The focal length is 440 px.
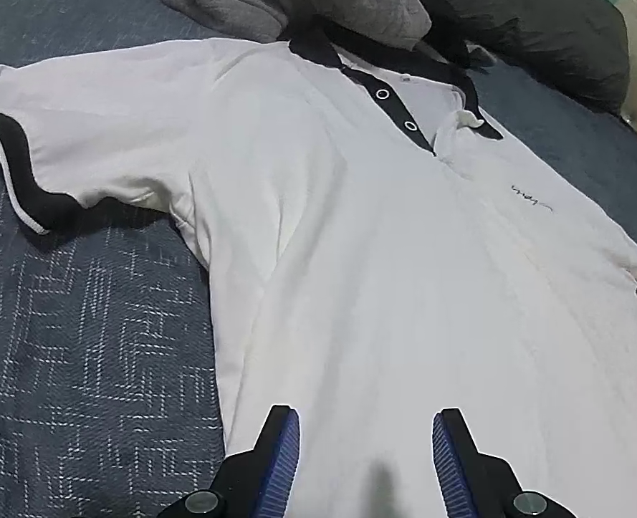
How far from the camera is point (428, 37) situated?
0.678 m

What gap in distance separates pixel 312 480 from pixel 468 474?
8.5cm

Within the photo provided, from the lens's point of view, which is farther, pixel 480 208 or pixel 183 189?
pixel 480 208

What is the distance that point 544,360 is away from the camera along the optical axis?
0.265 meters

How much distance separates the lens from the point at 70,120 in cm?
20.7

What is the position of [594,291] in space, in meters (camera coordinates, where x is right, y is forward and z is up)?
(0.261, 0.361, -0.027)

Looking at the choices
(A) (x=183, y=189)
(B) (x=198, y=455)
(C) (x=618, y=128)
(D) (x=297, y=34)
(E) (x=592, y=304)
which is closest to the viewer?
(B) (x=198, y=455)

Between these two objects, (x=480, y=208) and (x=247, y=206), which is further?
(x=480, y=208)

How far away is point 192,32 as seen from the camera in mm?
384

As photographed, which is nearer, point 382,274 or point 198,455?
point 198,455

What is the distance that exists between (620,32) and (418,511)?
1.397 m

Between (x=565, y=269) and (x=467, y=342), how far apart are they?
18.9 cm

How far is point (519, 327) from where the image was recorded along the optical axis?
27.5 cm

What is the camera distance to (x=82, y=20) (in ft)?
1.069

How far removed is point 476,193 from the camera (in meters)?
0.376

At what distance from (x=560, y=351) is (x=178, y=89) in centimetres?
33.0

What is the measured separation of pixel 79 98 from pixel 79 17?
7.04 inches

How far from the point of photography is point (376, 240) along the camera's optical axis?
0.887 ft

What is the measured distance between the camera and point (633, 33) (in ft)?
3.636

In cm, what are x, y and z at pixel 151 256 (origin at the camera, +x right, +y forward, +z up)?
(-8.1, 20.4, 0.2)

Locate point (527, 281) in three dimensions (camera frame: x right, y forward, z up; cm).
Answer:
(16.3, 31.9, -1.6)

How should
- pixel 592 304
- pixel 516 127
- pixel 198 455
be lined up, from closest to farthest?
pixel 198 455 < pixel 592 304 < pixel 516 127

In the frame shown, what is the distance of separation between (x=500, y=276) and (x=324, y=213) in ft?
0.463
